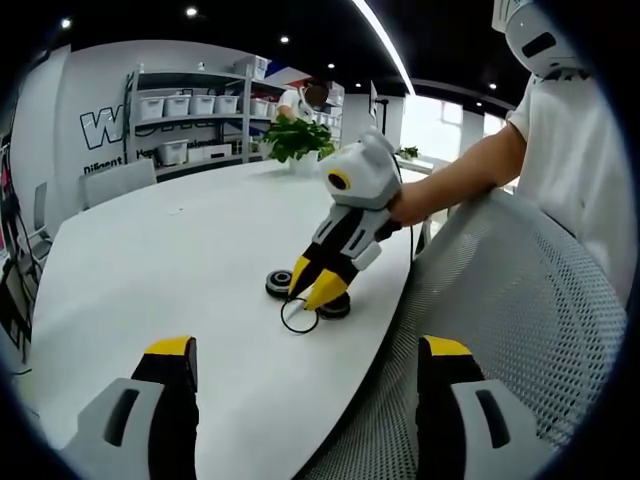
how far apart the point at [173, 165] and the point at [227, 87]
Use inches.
About 55.0 in, straight-line.
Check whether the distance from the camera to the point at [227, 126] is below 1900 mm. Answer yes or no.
no
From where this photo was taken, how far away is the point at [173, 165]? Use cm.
179.8 cm.
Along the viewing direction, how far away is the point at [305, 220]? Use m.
0.495 m from the camera.
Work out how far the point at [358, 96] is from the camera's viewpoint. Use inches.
It's 187.0 in away.
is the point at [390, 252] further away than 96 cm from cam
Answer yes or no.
no
